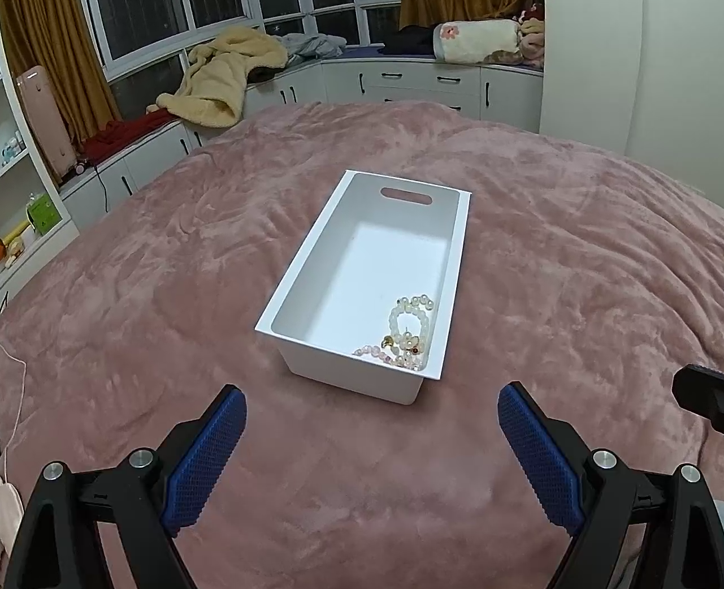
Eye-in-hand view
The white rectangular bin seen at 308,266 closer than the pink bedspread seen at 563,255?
Yes

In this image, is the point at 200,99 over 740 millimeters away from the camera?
Yes

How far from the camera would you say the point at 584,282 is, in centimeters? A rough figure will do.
44 centimeters

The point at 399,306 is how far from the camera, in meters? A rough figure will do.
0.46 meters

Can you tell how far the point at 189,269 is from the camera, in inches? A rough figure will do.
21 inches

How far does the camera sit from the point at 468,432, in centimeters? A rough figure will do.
34 centimeters

